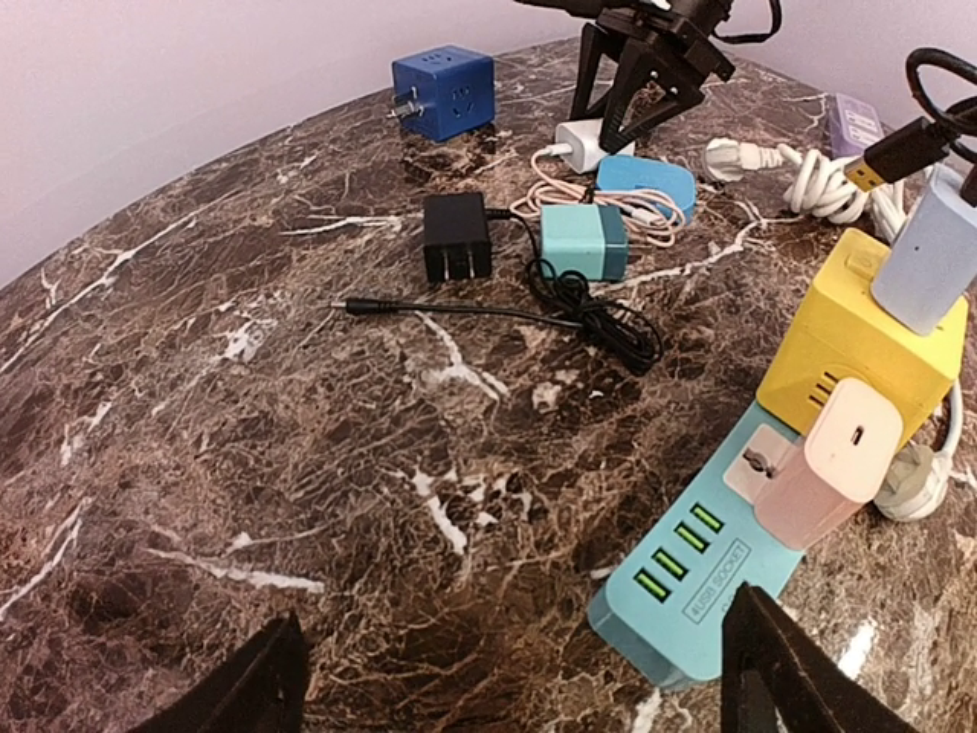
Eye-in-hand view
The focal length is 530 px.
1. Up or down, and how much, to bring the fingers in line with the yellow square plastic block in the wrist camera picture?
Viewed through the wrist-mounted camera, the yellow square plastic block is displaced vertically from the gripper's boresight by 4 centimetres up.
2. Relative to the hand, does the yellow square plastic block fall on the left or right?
Relative to my fingers, the yellow square plastic block is on my right.
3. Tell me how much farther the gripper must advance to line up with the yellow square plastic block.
Measured along the approach axis, the fingertips are short of the yellow square plastic block by 7 centimetres.
